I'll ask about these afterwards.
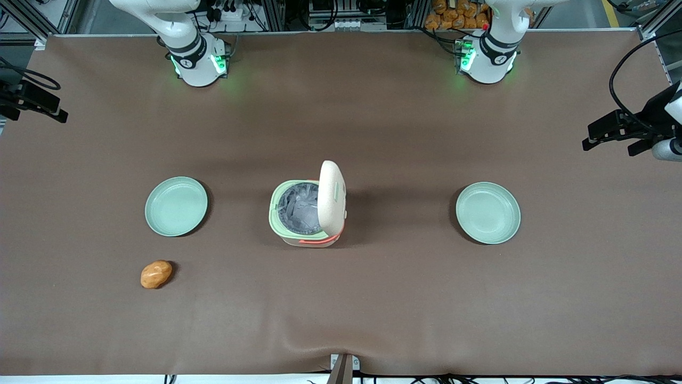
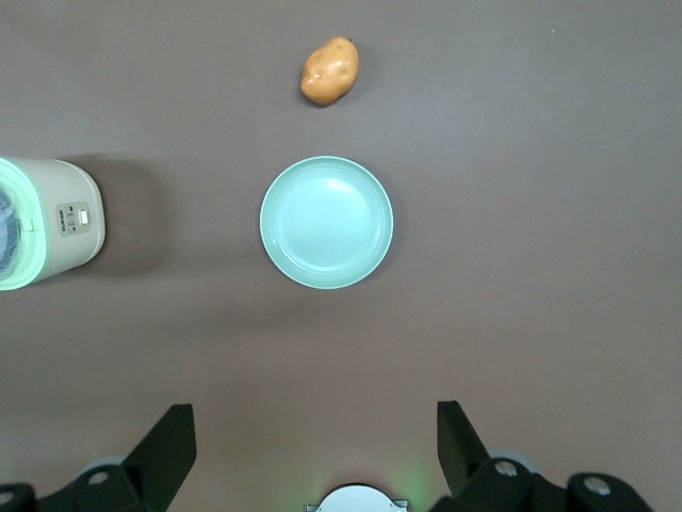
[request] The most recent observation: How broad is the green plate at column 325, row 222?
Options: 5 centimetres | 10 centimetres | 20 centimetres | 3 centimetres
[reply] 20 centimetres
